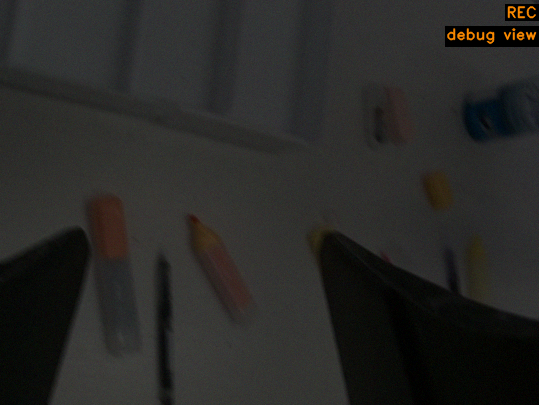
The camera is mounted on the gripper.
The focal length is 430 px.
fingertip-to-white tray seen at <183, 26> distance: 26 cm
